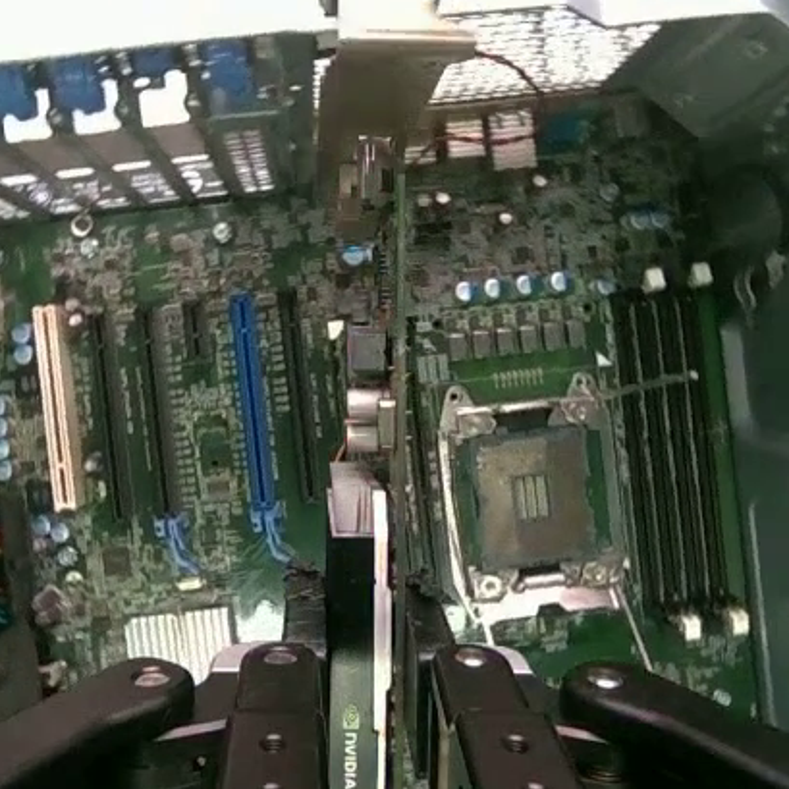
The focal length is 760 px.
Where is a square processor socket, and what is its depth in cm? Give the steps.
Pixel: (531, 477)
Opposite edges: (526, 434), (537, 565)
Size in the image = √((537 − 526)² + (565 − 434)²) = 131 px
Physical size ≈ 5.7 cm
Distance from the camera = focal length × physical size ÷ size in the image = 760 × 5.7 ÷ 131 = 33.1 cm
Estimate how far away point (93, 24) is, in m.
0.18
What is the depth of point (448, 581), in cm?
33.0
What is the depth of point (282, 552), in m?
0.33
